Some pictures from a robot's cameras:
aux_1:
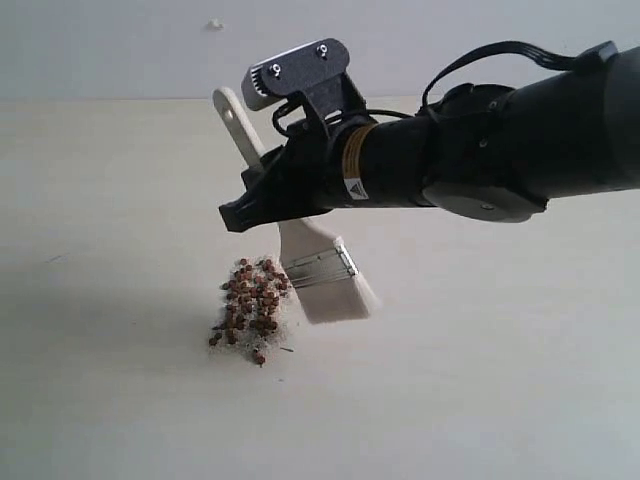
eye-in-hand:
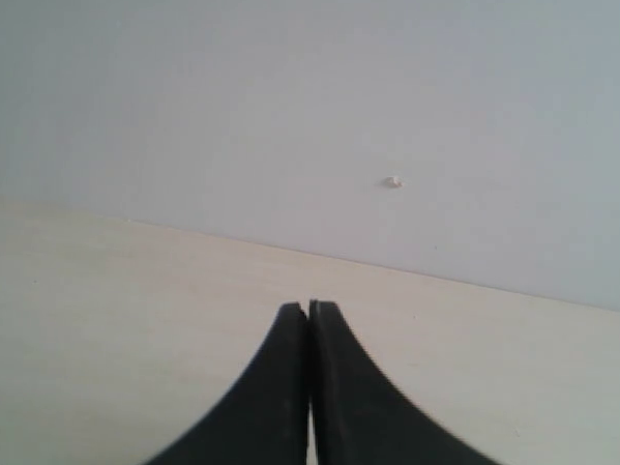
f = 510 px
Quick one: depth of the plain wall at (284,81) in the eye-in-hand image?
About 59.0 cm.
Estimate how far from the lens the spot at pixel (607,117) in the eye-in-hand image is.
Looks like 60.3 cm.
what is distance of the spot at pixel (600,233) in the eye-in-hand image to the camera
Roughly 67.6 cm from the viewpoint.
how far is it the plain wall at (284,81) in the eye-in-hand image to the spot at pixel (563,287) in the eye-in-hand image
47.3 cm or so.
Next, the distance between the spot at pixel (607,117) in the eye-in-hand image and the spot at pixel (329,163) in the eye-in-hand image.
About 32.9 cm apart.
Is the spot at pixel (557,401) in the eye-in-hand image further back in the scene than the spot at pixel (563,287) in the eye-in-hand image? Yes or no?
no
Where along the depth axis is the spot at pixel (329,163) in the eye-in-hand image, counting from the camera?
I'd say 63.9 cm.
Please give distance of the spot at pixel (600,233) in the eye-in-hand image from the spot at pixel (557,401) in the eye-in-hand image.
Around 26.5 cm.
